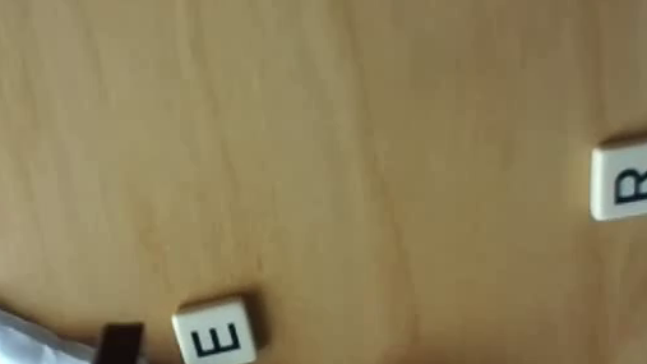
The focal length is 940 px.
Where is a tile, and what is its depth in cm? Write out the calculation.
Pixel: (212, 323)
Opposite edges: (178, 343), (251, 327)
Span in the image = √((251 − 178)² + (343 − 327)²) = 75 px
True span ≈ 1.9 cm
Distance = focal length × true span / span in the image = 940 × 1.9 / 75 = 23.8 cm
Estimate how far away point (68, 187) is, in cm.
21.9
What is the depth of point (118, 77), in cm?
20.7
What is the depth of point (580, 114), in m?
0.216
